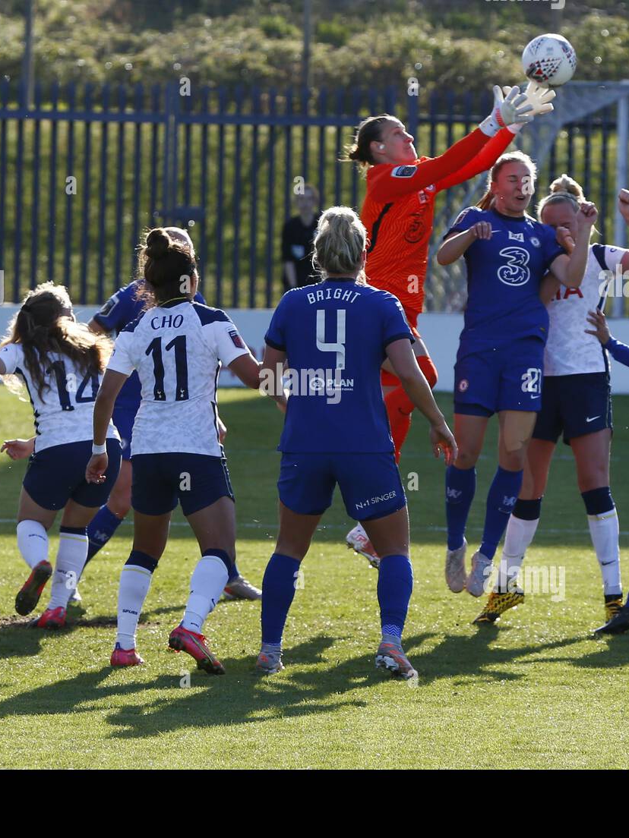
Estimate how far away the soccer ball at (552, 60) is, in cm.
789.5
